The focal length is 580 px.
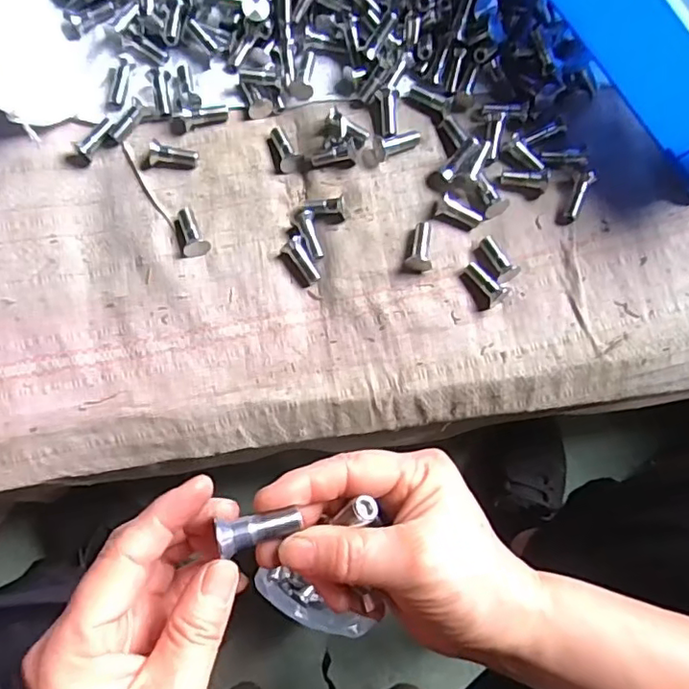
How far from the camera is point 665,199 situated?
45.4 cm

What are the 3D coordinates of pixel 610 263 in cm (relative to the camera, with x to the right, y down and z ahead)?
(20.2, -6.1, 43.8)

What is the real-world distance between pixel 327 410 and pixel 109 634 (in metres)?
0.225

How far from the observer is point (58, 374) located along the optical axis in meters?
0.409

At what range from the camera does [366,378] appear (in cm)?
40.9

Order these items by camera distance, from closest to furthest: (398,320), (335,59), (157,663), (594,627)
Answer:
(157,663)
(594,627)
(398,320)
(335,59)

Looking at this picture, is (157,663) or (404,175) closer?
(157,663)

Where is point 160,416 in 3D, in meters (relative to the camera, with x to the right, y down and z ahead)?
(-0.126, 0.050, 0.397)

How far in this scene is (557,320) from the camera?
0.425 m

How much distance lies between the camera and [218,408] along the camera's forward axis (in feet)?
1.308

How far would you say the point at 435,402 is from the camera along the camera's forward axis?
421mm

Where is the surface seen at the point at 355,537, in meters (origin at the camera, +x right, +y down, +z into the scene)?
(0.004, 0.077, 0.230)

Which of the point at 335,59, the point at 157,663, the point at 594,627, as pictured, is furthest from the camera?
the point at 335,59

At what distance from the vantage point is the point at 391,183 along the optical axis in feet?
1.470

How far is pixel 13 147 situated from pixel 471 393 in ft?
1.302

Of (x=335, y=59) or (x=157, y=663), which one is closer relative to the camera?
(x=157, y=663)

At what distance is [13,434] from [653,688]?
0.390 metres

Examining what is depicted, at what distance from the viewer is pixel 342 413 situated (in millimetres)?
416

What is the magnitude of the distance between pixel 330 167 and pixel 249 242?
0.087 metres

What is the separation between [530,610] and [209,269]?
0.309 meters

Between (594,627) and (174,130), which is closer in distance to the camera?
(594,627)

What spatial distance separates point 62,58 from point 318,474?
0.425 m

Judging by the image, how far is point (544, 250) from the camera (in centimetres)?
43.8
